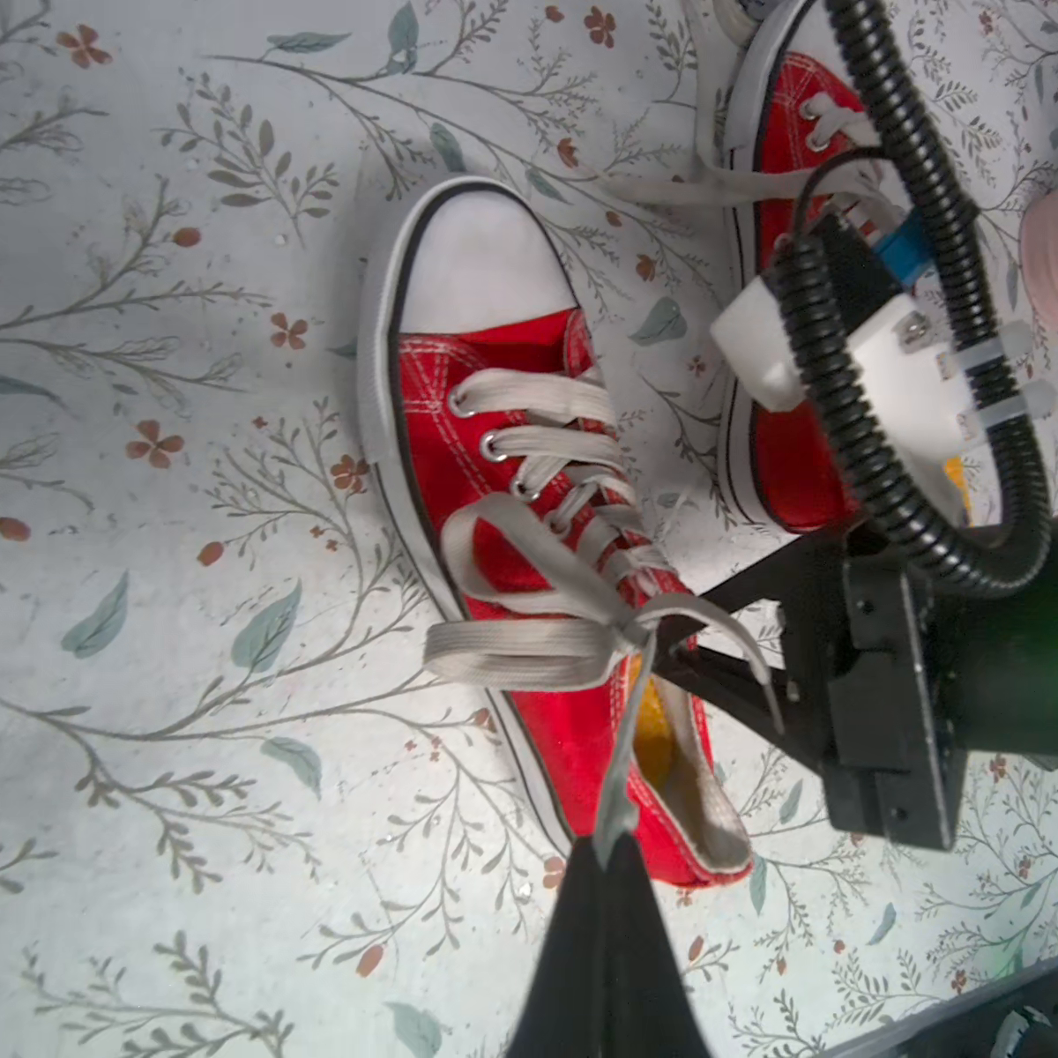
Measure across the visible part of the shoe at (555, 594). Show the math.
Real size ≈ 22.6 cm
Endpoints: (384, 234), (694, 885)
Apparent size = √((694 − 384)² + (885 − 234)²) = 721 px
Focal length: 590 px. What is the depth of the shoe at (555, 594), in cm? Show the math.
Depth = focal length × real size / apparent size = 590 × 22.6 / 721 = 18.5 cm
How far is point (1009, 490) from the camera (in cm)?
14.2
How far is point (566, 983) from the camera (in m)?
0.065
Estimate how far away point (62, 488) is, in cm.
17.8
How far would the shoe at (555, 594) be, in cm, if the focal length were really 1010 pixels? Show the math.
Depth = focal length × real size / apparent size = 1010 × 22.6 / 721 = 31.7 cm
